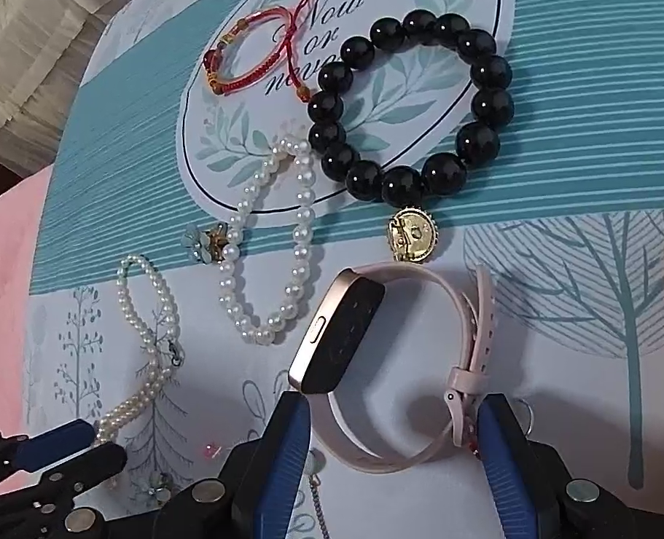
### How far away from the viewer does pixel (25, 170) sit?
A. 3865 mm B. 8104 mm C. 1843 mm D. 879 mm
C.

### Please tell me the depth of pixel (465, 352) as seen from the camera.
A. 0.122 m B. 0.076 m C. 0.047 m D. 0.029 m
A.

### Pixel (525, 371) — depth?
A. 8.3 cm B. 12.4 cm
B.

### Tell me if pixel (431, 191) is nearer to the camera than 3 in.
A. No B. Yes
A.

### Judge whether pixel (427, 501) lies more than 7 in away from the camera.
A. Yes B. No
B.

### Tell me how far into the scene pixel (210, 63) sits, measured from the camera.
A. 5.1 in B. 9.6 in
B.

